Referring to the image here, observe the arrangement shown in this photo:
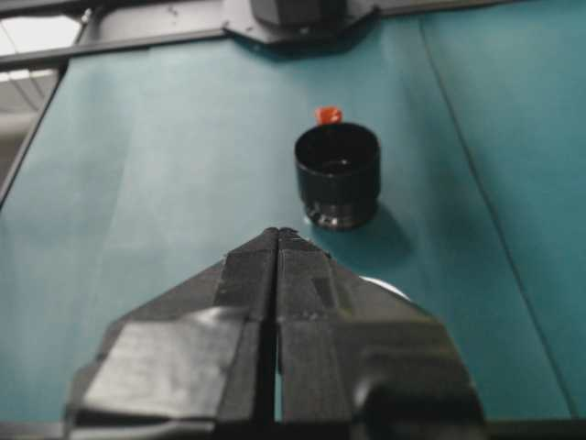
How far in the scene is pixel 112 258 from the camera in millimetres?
492

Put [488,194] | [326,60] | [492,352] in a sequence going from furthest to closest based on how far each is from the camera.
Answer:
[326,60] → [488,194] → [492,352]

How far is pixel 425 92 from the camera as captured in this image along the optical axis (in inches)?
24.50

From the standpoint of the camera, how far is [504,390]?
0.370 meters

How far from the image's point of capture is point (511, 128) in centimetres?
56.2

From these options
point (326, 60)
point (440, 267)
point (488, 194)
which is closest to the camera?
point (440, 267)

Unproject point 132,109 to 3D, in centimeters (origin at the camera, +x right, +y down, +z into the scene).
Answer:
(-20.0, -15.9, 66.1)

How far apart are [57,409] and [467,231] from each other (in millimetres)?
340

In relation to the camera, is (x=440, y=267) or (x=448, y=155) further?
(x=448, y=155)

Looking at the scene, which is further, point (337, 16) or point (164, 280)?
point (337, 16)

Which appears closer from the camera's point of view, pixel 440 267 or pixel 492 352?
pixel 492 352

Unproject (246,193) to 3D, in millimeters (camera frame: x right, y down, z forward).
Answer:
(-54, -49, 534)

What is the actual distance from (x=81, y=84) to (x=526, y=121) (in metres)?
0.531

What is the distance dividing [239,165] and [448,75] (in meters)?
0.264

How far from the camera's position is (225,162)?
0.571 m

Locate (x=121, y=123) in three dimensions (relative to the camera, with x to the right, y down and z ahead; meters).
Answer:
(-0.207, -0.140, 0.644)

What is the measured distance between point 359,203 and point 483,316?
13.1 centimetres

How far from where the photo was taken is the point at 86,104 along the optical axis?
683 mm

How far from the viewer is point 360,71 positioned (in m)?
0.665

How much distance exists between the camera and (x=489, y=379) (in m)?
0.377

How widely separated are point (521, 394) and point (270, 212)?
0.844ft

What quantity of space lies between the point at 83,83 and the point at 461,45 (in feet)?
1.549

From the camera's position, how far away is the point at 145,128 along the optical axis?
24.83 inches
